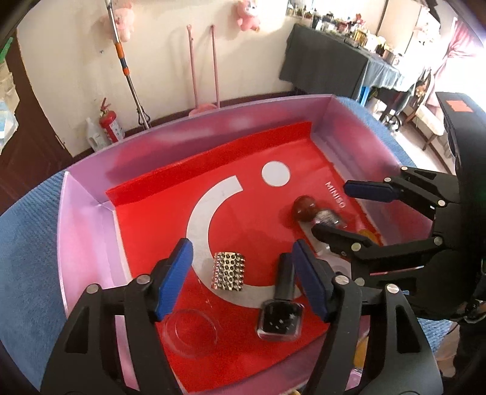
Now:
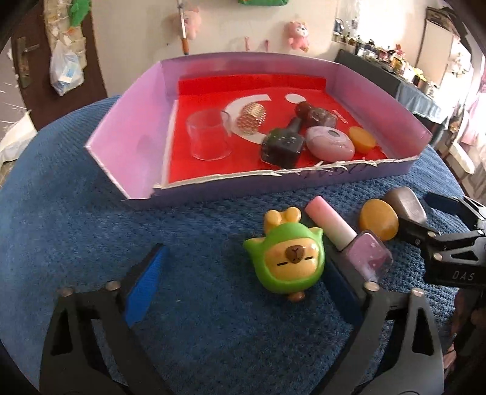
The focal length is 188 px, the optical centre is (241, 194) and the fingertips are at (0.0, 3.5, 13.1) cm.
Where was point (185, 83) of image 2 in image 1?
[116, 192]
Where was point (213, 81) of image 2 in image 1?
[154, 178]
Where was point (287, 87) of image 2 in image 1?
[261, 150]
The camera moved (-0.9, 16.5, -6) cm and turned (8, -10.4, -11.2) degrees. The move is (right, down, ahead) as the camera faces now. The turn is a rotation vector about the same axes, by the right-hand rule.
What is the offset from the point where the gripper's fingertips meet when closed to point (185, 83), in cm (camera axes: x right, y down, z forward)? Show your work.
Match in image 1: (116, 192)
Lens distortion: too large to triangulate
Depth by eye ≈ 23.8 cm
Right of the camera ≈ -8.5 cm
Down from the camera ≈ -16.6 cm
Offset = (right, down, depth) - fingertips = (-8.5, -16.6, 23.8) - (0.0, 3.5, 13.1) = (-8.5, -20.1, 10.7) cm
Would the fingertips close on that exact spot? no
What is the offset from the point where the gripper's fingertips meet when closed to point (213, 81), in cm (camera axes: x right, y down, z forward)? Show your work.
Match in image 1: (154, 178)
Lens distortion: too large to triangulate
Depth by eye ≈ 24.4 cm
Right of the camera ≈ -4.3 cm
Down from the camera ≈ -16.9 cm
Offset = (right, down, depth) - fingertips = (-4.3, -16.9, 24.4) - (0.0, 3.5, 13.1) = (-4.3, -20.4, 11.3) cm
Would the fingertips close on that exact spot? no
